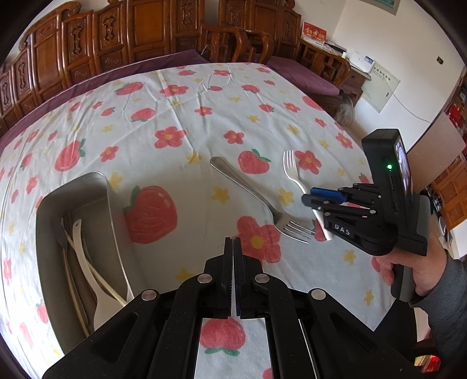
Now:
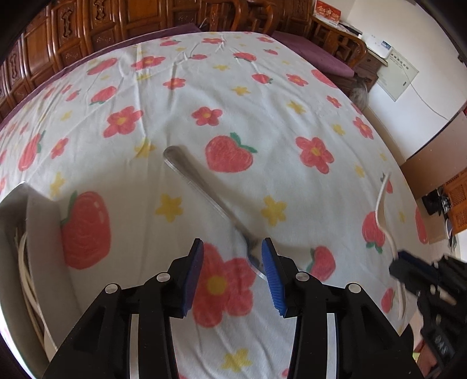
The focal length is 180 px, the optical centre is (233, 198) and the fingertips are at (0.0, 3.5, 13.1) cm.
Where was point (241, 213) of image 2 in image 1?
[268, 198]
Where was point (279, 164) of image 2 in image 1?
[285, 168]
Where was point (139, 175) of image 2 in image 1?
[194, 175]
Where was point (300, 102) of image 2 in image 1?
[295, 125]
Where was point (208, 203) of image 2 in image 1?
[246, 192]
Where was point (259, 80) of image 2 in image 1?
[265, 109]
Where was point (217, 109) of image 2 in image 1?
[240, 132]
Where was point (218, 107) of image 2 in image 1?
[240, 131]
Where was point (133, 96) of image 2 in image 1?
[173, 118]
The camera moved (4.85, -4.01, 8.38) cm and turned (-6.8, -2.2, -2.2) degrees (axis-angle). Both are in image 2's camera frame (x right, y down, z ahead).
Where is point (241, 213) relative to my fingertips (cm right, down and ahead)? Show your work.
Same point in image 1: (268, 198)
Lens distortion: small
Corrected for the turn = (268, 198) rotated by (6.8, 2.2, 2.2) degrees = (276, 178)
Shift in x = 276 − 241 = 35 px
Pixels from centre = 276 − 233 = 43 px
Depth = (focal length × move right − pixels from centre × move ahead) / shift = (180 × 4.85 − 43 × 8.38) / 35 = (873 − 360.34) / 35 = 512.66 / 35 = 14.6 cm
Right of the camera = (x − centre x) × depth / focal length = (241 − 233) × 14.6 / 180 = 0.6 cm
Down from the camera = (y − centre y) × depth / focal length = (213 − 198) × 14.6 / 180 = 1.2 cm
Offset = (right, down, depth) − fingertips = (0.6, 1.2, 14.6) − (0.0, 3.5, 13.1) = (0.6, -2.3, 1.5) cm
Between the fingers? no
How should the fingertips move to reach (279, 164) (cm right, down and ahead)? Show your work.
Same point in image 1: (285, 168)
Lens distortion: too large to triangulate
Estimated depth ≈ 18.2 cm
Right of the camera ≈ 4.8 cm
Down from the camera ≈ -3.6 cm
Offset = (right, down, depth) − fingertips = (4.8, -3.6, 18.2) − (0.0, 3.5, 13.1) = (4.8, -7.1, 5.1) cm
Between the fingers? no
